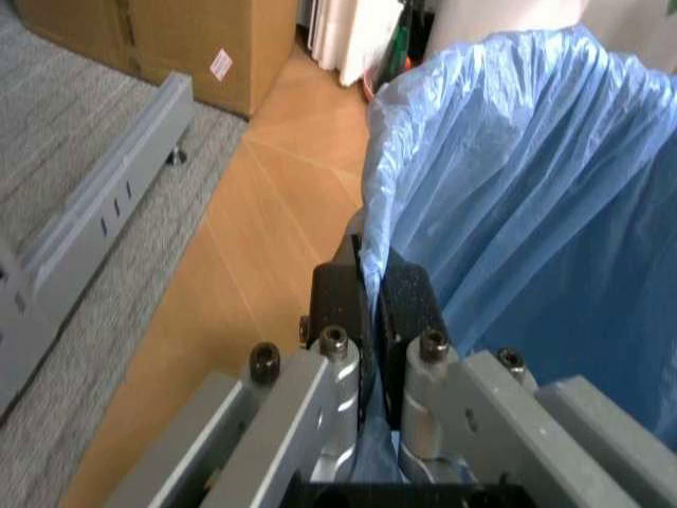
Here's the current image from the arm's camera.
The surface at [158, 321] to the crinkled light-blue bag at [528, 191], how far? A rough figure will do. Answer in a sentence. It comes to 467 millimetres.
The surface at [134, 72] to the surface at [560, 160], how far? A rough figure will do. Answer in a sentence. It comes to 837 millimetres.
The surface at [233, 231] to the surface at [122, 460], how far? A rough figure will do. Answer in a sentence. It comes to 297 millimetres.
